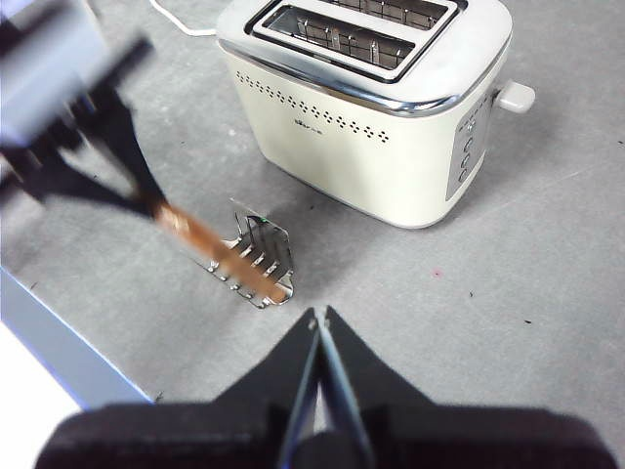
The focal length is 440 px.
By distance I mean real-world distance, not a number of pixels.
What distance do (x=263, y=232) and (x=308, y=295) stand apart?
80 millimetres

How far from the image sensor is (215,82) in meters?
0.649

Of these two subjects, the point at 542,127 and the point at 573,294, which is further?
the point at 542,127

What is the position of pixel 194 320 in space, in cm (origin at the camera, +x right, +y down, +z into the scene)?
(-12.9, 9.0, 45.3)

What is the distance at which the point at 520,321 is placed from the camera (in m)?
0.403

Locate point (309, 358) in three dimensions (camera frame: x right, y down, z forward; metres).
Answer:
(-0.002, 0.028, 0.097)

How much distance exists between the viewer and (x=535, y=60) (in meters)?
0.573

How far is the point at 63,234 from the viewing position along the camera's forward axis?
540mm

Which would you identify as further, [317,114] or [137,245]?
[137,245]

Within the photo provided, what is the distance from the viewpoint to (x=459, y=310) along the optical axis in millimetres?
418

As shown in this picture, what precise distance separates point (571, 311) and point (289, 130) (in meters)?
0.312

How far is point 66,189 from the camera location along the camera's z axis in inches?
11.24

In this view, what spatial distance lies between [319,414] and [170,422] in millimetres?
246

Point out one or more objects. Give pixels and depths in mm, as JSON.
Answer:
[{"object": "toaster", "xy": [371, 117], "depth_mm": 340}, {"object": "button", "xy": [468, 145], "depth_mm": 384}, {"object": "rack", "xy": [262, 256], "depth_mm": 474}, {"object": "bread", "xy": [220, 252], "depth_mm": 336}]

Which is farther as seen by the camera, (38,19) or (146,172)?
(146,172)

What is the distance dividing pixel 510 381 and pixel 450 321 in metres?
0.069

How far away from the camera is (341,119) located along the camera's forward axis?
14.32 inches

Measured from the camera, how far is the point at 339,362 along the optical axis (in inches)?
3.71
